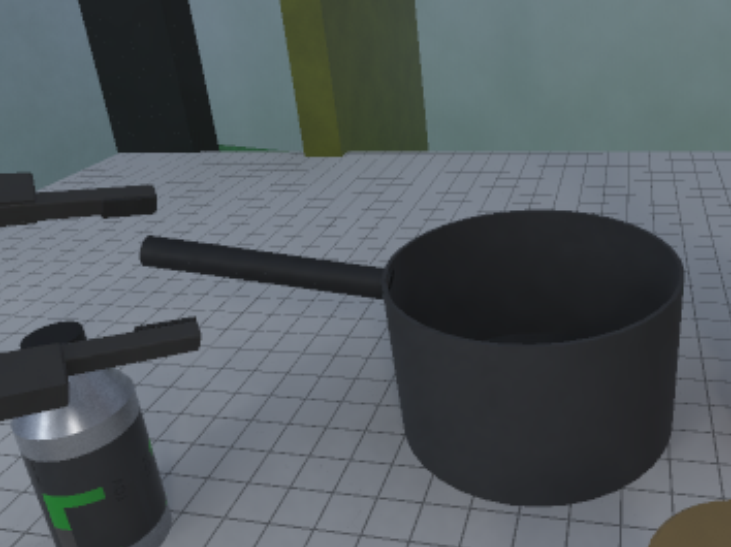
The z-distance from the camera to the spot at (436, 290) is 56 centimeters.
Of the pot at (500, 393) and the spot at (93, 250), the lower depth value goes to the pot at (500, 393).
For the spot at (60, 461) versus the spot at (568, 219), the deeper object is the spot at (568, 219).
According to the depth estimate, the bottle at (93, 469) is 41 centimeters from the camera.
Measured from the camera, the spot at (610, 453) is 41 centimeters away.
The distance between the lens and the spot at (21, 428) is 41 centimeters.
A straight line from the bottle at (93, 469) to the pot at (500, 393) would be 22 centimeters long.
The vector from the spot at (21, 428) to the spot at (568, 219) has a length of 38 centimeters.
